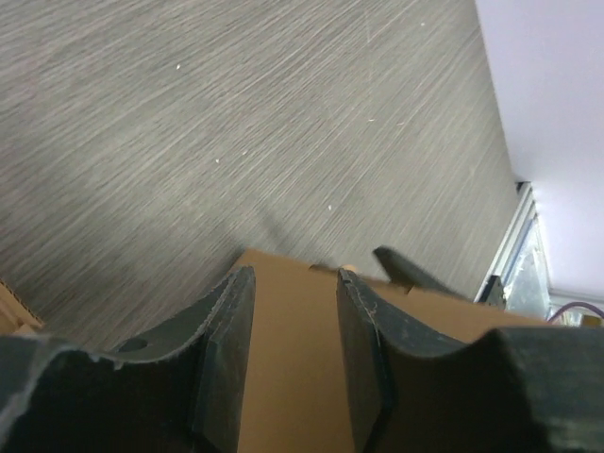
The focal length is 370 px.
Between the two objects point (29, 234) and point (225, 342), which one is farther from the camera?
point (29, 234)

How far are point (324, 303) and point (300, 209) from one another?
10.4 cm

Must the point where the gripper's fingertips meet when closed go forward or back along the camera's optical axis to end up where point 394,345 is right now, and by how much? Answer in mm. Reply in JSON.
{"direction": "back", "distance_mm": 82}

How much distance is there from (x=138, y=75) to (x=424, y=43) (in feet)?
1.019

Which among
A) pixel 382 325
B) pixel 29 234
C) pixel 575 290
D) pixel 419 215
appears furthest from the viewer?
pixel 575 290

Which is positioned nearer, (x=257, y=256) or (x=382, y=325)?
(x=382, y=325)

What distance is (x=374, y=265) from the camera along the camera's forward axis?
13.87 inches

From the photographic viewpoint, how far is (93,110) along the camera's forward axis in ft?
0.603

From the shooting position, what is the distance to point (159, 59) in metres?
0.204

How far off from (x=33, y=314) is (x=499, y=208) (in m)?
0.585

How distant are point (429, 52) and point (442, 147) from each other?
104 millimetres

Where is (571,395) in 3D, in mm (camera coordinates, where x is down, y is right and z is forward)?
(14, 23, 31)

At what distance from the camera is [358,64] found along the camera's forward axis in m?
0.319

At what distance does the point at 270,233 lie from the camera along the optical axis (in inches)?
10.43

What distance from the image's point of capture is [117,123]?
19.2 centimetres

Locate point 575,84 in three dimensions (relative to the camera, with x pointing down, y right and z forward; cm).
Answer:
(-20.3, 38.3, 51.5)

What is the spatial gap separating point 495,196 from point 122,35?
526mm

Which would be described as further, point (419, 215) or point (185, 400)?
point (419, 215)

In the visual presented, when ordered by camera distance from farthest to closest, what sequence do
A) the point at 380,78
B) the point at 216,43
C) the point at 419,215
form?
1. the point at 419,215
2. the point at 380,78
3. the point at 216,43

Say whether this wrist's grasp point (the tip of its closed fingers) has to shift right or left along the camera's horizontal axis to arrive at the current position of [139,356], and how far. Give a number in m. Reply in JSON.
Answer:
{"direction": "left", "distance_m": 0.024}

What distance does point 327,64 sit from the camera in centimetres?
29.4

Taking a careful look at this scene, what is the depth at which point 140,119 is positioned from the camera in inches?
7.85

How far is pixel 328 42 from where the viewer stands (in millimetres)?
293

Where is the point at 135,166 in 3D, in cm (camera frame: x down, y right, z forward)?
(-3.3, -9.0, 19.9)

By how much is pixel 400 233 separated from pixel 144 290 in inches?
10.13

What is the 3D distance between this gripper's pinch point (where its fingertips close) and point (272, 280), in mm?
72

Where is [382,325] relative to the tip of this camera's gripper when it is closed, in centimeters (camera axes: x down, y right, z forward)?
(0.4, 2.2, -6.5)
